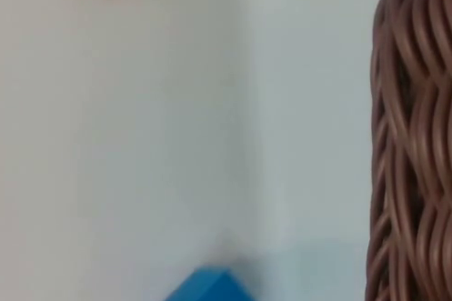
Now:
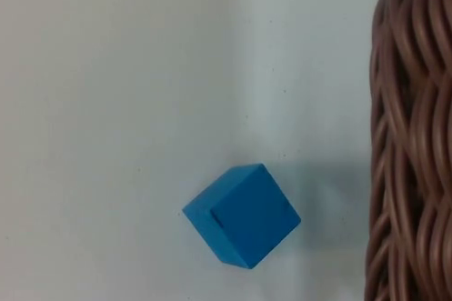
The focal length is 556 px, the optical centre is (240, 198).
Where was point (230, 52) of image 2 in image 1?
[190, 148]
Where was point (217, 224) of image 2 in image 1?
out of view
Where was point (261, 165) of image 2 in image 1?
[226, 272]
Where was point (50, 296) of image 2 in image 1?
out of view
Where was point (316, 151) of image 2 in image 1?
[287, 238]
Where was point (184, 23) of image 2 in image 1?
[139, 125]
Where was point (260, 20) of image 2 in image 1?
[219, 112]
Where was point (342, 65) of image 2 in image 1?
[308, 147]
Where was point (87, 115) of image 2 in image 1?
[41, 232]
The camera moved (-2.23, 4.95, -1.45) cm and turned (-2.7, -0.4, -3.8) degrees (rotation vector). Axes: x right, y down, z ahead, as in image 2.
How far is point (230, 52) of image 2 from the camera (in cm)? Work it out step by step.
Same point in image 1: (190, 148)
Lens distortion: small
With the camera's turn undone = (190, 148) rotated by (2.7, 0.4, 3.8) degrees = (198, 118)
Shift in y = 118 − 52 = 66 px
Pixels from centre = 118 − 198 = -80 px
Depth = (focal length × move down − pixels from centre × move ahead) ÷ shift = (556 × 4.95 − (-80) × (-1.45)) ÷ 66 = (2752.2 − 116) ÷ 66 = 2636.2 ÷ 66 = 39.9 cm
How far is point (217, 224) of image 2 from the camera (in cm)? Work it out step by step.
Same point in image 1: out of view, so can't triangulate
Depth ≈ 34.5 cm
